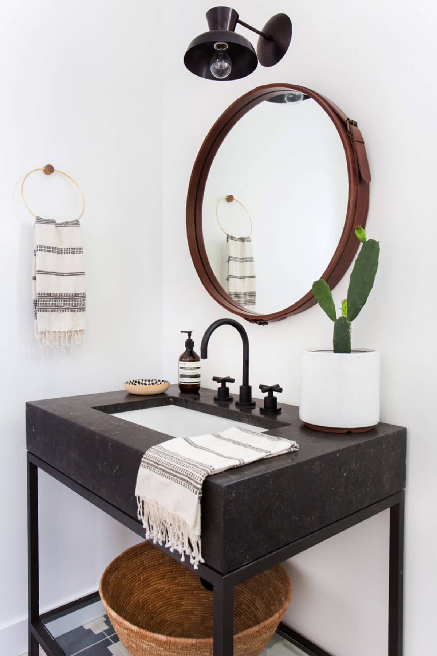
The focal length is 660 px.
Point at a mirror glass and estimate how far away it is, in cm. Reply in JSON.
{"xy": [276, 202], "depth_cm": 211.4}
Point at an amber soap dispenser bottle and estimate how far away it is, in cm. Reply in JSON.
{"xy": [189, 367], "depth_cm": 226.5}
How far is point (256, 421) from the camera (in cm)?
192.5
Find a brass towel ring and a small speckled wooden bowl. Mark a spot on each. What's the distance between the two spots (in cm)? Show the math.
Brass towel ring: pixel (49, 172), depth ≈ 228.1 cm
Small speckled wooden bowl: pixel (146, 386), depth ≈ 224.6 cm
Gap in the image plane ≈ 81.3 cm
Depth gap = 228.1 − 224.6 = 3.5 cm
Distance = √(gap in the image plane² + depth gap²) = √(81.3² + 3.5²) = 81.4 cm
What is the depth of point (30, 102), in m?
2.248
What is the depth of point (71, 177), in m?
2.360
